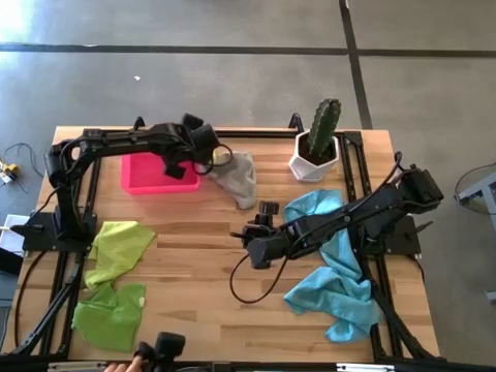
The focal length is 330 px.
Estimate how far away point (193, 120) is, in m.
0.930
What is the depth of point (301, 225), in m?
0.728
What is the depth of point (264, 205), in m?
0.856
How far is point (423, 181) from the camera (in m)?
0.670
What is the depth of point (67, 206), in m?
0.844
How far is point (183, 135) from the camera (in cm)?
82.6
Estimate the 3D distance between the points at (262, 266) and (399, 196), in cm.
37.6
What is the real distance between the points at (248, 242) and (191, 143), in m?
0.283
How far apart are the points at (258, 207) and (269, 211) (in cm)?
2.9
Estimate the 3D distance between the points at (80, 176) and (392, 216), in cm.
73.8
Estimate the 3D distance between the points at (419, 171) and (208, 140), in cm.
47.5
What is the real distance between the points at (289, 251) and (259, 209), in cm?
16.1
